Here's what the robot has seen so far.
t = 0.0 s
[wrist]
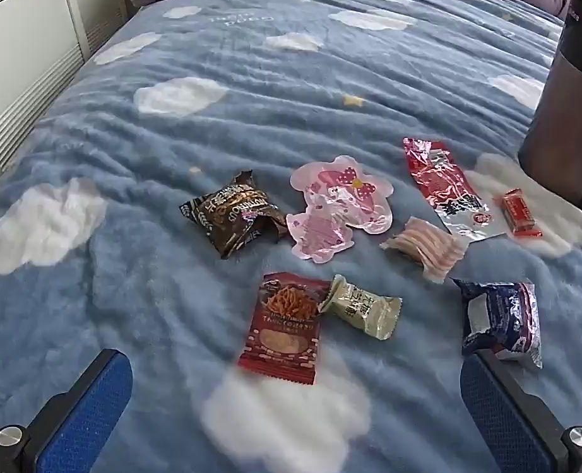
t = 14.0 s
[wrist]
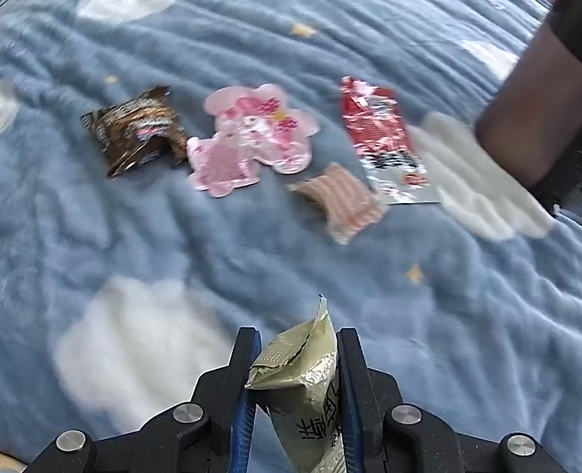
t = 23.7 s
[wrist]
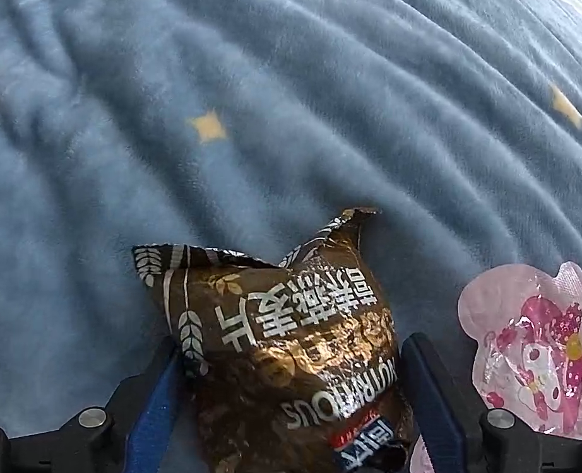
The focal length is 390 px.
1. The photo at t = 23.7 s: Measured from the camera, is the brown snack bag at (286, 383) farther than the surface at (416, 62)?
No.
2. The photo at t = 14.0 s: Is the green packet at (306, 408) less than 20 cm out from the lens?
Yes.
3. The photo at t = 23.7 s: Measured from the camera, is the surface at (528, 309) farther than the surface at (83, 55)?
No.
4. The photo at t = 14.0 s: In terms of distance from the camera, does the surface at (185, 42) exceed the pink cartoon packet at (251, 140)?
Yes.
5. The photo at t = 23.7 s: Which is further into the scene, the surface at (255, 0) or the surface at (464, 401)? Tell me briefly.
The surface at (255, 0).
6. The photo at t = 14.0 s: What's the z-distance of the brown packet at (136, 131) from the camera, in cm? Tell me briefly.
Looks like 27.0 cm.
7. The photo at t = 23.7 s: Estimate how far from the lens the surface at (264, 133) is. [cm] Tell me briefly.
Roughly 14.6 cm.
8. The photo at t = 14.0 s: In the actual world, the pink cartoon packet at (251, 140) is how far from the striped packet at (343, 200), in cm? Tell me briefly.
Best guess: 9.3 cm.
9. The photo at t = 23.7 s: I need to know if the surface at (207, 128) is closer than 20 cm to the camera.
Yes.
